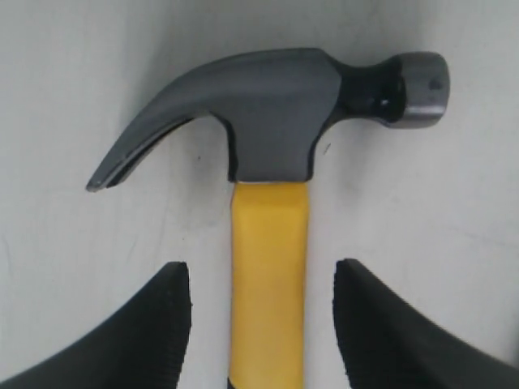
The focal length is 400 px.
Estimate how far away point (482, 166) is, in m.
0.140
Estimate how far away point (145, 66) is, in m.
0.134
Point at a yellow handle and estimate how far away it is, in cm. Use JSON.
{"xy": [269, 244], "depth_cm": 12.2}
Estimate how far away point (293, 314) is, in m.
0.126
